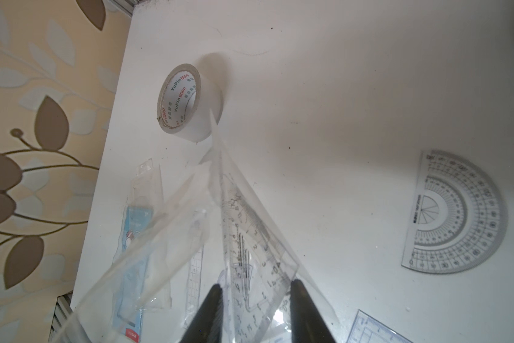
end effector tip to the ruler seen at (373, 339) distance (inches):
6.5
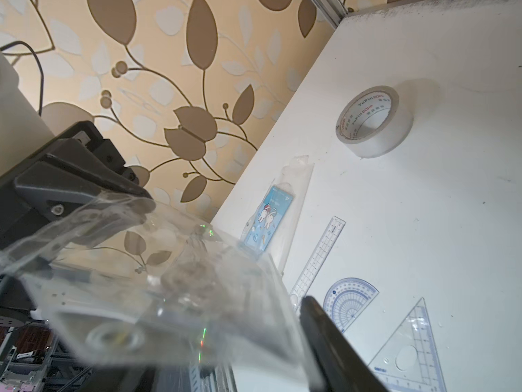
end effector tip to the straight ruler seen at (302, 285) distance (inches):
13.1
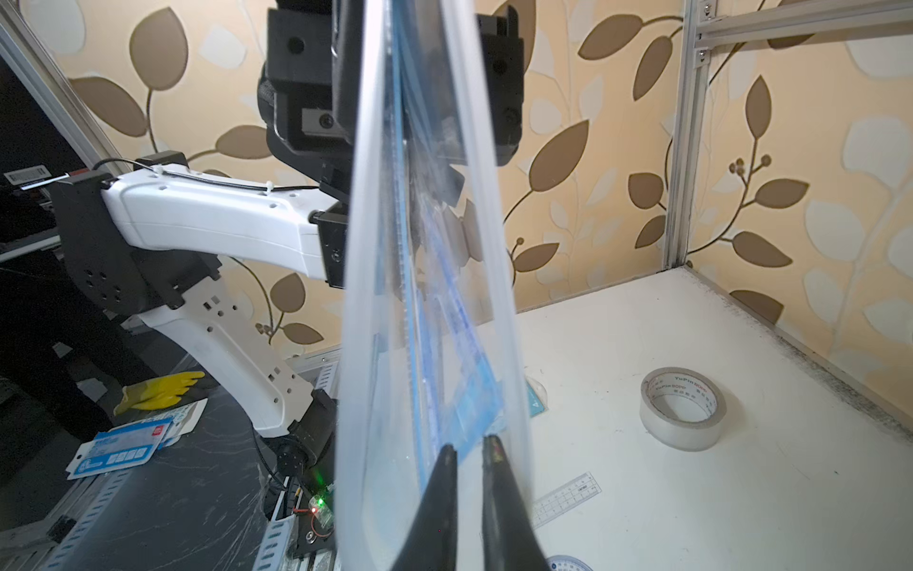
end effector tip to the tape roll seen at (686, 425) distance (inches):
17.0
